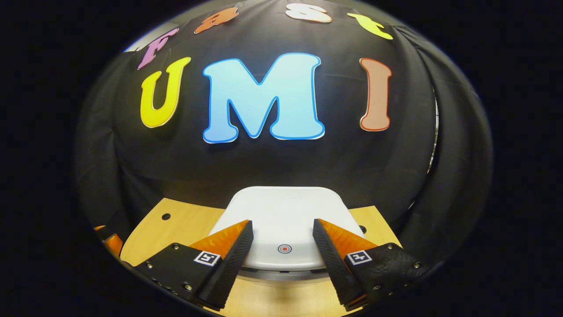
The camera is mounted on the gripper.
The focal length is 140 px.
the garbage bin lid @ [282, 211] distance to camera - 209 mm
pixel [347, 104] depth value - 350 mm
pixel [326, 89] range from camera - 330 mm
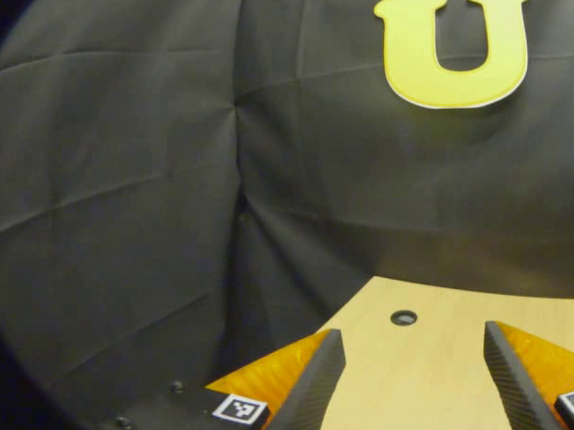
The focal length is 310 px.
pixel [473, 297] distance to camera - 553 mm
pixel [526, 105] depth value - 389 mm
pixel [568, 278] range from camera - 399 mm
